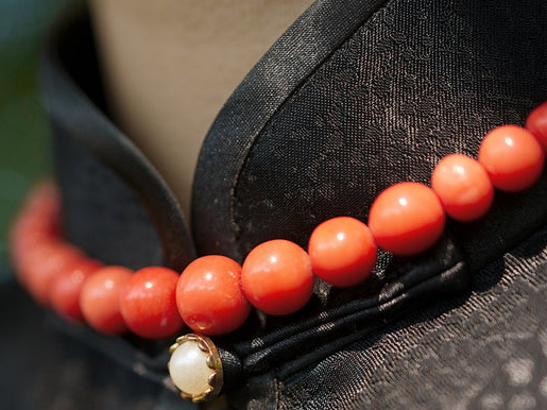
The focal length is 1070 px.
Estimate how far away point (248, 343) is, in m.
0.163
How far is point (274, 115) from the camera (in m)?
0.158
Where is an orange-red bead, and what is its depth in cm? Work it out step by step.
Position in the image: (212, 295)
Edges: (204, 256), (220, 335)
Apparent size = sqrt((220 - 204)^2 + (335 - 256)^2) = 81 px
True size ≈ 1.2 cm
Distance from the camera = focal length * true size / apparent size = 1070 * 1.2 / 81 = 15.9 cm
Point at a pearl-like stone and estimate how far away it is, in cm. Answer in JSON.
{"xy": [191, 366], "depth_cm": 16.1}
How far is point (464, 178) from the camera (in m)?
0.153
